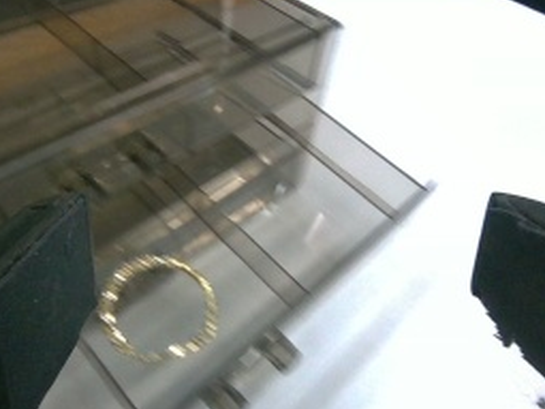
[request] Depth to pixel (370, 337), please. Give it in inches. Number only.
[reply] 8.8
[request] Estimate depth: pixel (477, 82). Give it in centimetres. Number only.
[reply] 37.9
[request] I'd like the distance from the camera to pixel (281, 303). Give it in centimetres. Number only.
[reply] 22.7
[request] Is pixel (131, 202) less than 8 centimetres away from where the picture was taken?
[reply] no
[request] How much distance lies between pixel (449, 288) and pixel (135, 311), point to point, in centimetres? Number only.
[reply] 15.9
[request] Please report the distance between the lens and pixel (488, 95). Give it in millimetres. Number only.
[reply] 369
